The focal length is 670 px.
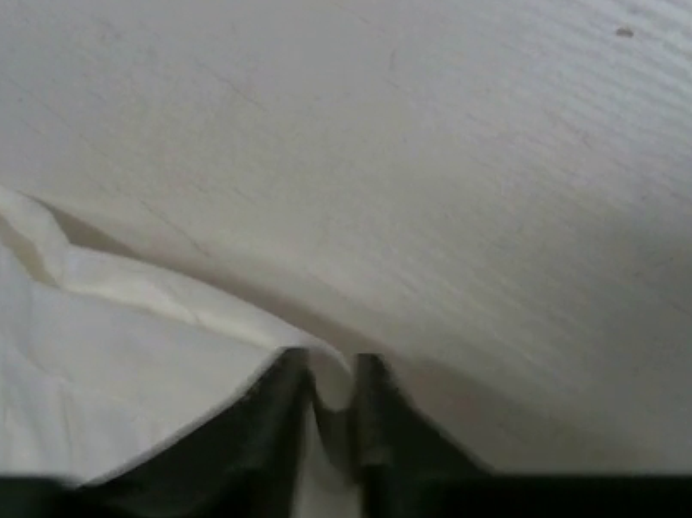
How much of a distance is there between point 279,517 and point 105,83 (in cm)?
14.8

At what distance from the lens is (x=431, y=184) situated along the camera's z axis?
0.510ft

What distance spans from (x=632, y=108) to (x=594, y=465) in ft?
0.248

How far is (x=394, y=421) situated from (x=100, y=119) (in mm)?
148

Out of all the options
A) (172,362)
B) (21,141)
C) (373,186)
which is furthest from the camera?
(21,141)

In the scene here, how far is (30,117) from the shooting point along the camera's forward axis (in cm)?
22.0

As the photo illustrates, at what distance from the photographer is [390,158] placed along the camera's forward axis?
6.29 inches

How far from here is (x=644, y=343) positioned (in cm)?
13.7

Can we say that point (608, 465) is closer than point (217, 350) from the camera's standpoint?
Yes

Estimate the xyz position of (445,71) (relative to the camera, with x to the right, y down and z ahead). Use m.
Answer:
(0.022, -0.042, 0.151)

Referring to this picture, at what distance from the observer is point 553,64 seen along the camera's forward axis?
0.459ft

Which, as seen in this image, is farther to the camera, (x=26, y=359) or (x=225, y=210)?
(x=26, y=359)

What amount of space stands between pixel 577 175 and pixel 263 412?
0.082 metres

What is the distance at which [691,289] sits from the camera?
0.132 m

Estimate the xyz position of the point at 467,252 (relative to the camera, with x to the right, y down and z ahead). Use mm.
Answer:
(28, -1, 153)

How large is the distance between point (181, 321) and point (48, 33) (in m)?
0.100

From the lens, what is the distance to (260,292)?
182mm

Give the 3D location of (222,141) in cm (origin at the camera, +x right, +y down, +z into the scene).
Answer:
(-3.3, -3.1, 18.3)

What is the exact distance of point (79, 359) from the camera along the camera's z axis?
20.7cm

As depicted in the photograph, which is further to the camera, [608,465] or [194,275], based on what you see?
[194,275]

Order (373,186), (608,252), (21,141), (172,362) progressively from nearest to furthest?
(608,252), (373,186), (172,362), (21,141)

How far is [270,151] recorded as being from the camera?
0.176 m

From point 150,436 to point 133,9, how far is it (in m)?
0.122
